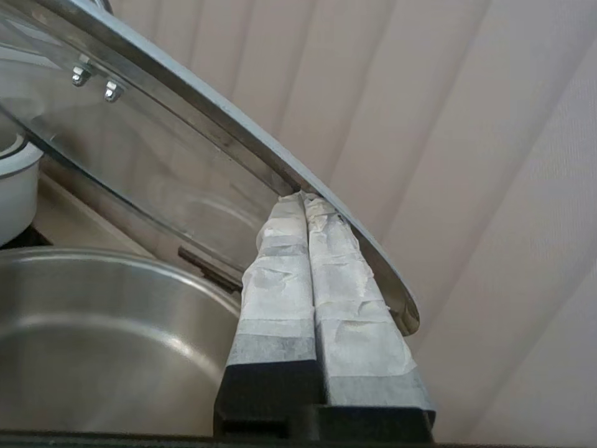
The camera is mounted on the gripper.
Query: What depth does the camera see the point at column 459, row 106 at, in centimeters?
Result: Its depth is about 32.8cm.
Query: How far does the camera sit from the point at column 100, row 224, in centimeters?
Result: Its depth is about 58.9cm.
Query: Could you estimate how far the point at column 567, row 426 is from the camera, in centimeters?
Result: About 32.8cm from the camera.
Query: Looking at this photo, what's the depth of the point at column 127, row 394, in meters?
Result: The point at column 127, row 394 sits about 0.352m away.
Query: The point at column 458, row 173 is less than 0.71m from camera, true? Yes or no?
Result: yes
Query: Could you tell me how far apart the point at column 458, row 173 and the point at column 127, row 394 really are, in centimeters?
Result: Approximately 35.2cm.
